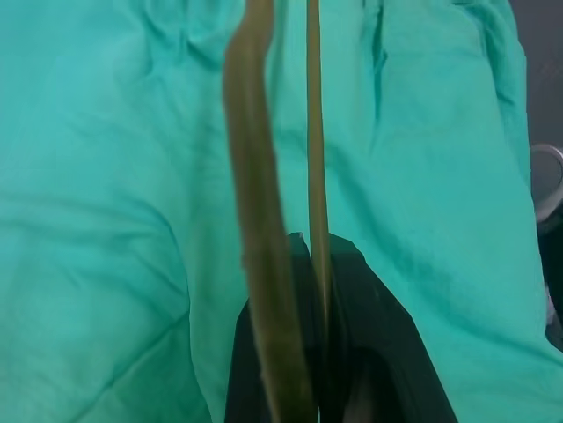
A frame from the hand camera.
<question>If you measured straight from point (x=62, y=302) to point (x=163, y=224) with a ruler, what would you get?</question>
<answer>0.05 m</answer>
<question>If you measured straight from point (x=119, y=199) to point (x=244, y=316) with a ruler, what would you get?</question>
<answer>0.11 m</answer>
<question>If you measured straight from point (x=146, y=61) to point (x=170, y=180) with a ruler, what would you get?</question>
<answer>0.09 m</answer>
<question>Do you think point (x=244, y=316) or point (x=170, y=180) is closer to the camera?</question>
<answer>Point (x=244, y=316)</answer>
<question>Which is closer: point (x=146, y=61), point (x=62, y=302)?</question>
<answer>Point (x=62, y=302)</answer>
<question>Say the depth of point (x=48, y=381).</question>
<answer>0.13 m</answer>
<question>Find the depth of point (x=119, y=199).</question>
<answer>0.16 m</answer>
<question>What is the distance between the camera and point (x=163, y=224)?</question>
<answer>0.15 m</answer>
